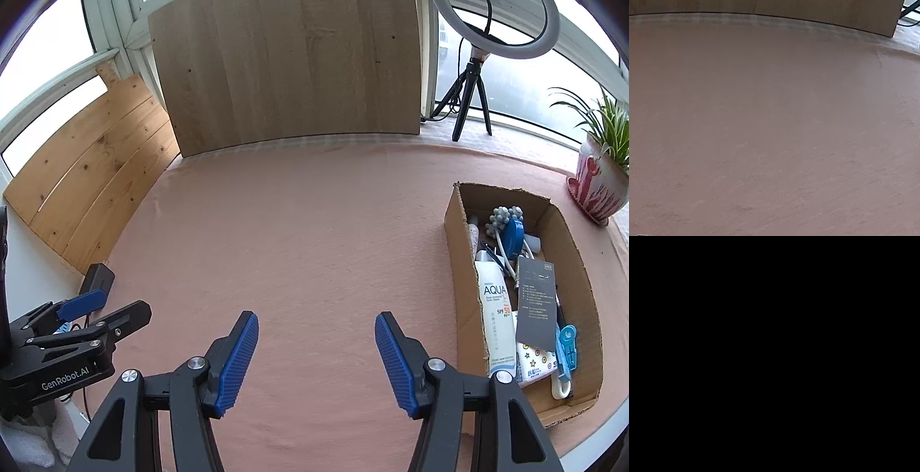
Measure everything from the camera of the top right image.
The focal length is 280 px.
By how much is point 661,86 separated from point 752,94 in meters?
0.107

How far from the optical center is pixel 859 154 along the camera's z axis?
11.52 inches

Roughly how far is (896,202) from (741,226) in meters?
0.163

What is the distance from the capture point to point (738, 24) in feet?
1.425

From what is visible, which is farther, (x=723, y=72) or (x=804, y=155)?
(x=723, y=72)

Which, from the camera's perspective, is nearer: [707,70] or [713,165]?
[713,165]

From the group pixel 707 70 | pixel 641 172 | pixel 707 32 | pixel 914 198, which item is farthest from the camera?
pixel 707 32

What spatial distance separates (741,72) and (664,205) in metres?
0.193

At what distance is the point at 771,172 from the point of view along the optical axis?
255 millimetres

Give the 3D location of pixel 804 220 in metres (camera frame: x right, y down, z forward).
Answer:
(0.027, 0.088, 0.228)

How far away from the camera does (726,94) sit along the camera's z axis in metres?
0.314

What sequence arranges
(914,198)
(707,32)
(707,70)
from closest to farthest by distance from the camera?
(914,198), (707,70), (707,32)

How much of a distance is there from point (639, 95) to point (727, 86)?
0.104 m

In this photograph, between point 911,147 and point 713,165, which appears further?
point 911,147

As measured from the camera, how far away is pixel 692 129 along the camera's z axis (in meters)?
0.271

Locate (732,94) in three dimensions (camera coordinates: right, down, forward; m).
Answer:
(-0.048, -0.028, 0.316)

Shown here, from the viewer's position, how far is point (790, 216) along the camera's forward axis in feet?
0.750

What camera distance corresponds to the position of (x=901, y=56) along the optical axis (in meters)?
0.477

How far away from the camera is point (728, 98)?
31.0cm

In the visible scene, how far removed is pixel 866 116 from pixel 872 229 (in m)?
0.148

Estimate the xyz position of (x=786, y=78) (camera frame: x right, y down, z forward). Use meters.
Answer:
(0.016, -0.051, 0.354)

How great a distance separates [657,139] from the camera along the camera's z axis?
0.834 feet

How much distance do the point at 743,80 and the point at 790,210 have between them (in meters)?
0.171
